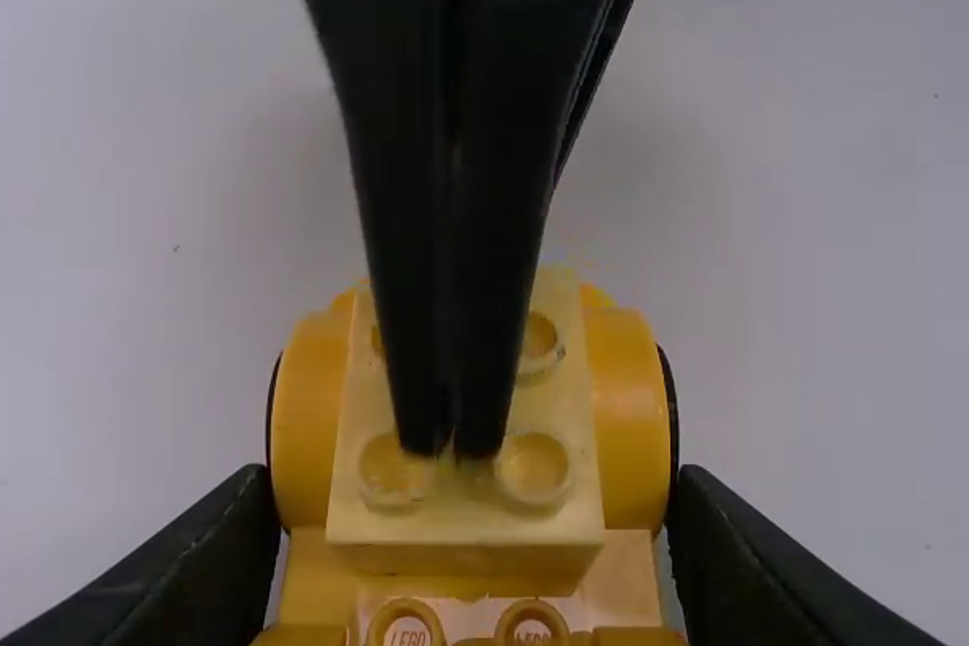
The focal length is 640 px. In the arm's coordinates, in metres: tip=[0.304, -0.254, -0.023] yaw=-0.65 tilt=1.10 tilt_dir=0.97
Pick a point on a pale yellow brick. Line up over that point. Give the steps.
Pale yellow brick: at (468, 526)
Where the gripper would land: (466, 504)
Gap right in the image: about 0.002 m
Gap up in the image: about -0.010 m
Image right, in the arm's axes = (cos(yaw), sin(yaw)) = (cos(-0.65), sin(-0.65)) = (0.796, -0.605)
Image up, in the arm's axes = (-sin(yaw), cos(yaw)) = (0.605, 0.796)
Move = gap right * image right + gap up * image up = 0.002 * (0.796, -0.605) + (-0.010) * (0.605, 0.796) = (-0.004, -0.009) m
Target = tip + move = (0.304, -0.254) + (-0.004, -0.009) = (0.300, -0.263) m
Distance to move = sqrt((-0.004)^2 + (-0.009)^2) = 0.010 m
Lined up already (within 0.02 m)? 0.010 < 0.02, so yes
